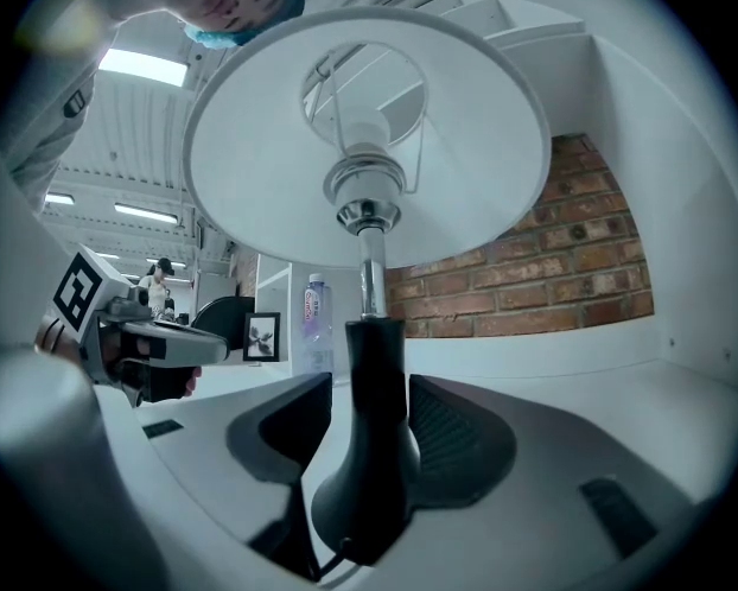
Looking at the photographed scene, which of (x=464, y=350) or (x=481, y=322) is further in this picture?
(x=481, y=322)

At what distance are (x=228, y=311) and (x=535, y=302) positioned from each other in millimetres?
841

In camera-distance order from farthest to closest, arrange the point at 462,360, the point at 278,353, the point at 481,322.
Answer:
the point at 278,353
the point at 481,322
the point at 462,360

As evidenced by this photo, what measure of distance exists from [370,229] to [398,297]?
45.0 cm

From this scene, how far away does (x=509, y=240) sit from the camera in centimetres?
34.7

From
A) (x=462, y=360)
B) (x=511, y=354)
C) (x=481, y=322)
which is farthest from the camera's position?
(x=481, y=322)

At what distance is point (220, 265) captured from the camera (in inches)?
101.40

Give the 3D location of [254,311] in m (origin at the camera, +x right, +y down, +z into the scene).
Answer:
(-0.401, 0.058, 0.567)

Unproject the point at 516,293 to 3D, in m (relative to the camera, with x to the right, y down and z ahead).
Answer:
(0.331, -0.002, 0.335)

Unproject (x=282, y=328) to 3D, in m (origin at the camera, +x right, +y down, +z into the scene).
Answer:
(-0.268, 0.103, 0.526)

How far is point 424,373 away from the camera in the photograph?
0.39 metres

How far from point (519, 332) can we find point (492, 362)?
102 mm

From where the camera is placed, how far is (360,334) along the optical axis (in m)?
0.09

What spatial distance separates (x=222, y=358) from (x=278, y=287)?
40.2 centimetres

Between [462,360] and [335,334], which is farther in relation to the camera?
[335,334]

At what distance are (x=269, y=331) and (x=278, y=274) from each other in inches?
7.92

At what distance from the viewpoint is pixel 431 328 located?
1.525ft

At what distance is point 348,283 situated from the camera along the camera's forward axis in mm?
492

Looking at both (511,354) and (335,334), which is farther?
(335,334)

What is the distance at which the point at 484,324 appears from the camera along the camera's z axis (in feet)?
1.24

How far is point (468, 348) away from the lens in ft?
1.11

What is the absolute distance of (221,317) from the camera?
477 millimetres

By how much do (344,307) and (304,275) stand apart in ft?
0.46
